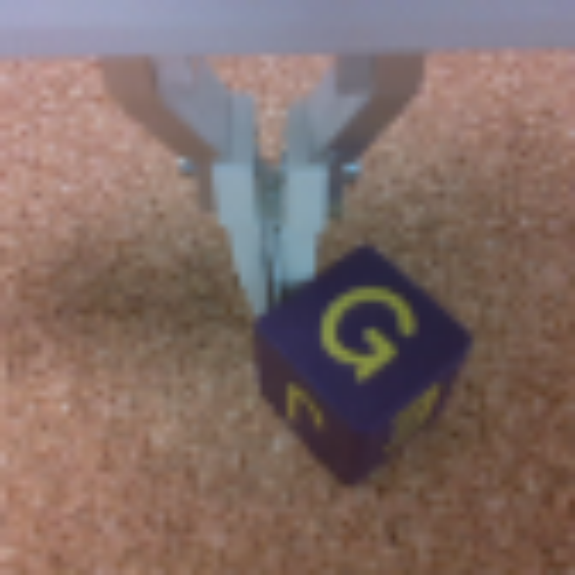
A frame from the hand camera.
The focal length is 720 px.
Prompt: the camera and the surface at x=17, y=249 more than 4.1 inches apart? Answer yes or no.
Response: yes

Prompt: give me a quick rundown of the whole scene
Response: A metallic gripper comes in from the top, with its fingers nearly closed. A dark purple cube with yellow markings sits just beside the fingertips, on a speckled brown surface that looks like cork. Nothing else is on the surface.

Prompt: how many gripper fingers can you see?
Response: Two gripper fingers are visible.

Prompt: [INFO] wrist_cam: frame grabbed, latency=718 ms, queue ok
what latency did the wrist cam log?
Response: The logged latency was 718 ms.

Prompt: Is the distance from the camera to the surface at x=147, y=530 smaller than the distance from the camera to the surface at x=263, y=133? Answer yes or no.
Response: yes

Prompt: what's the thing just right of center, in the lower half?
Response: a dark purple block with yellow markings

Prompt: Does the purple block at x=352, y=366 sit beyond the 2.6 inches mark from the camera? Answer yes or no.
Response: yes

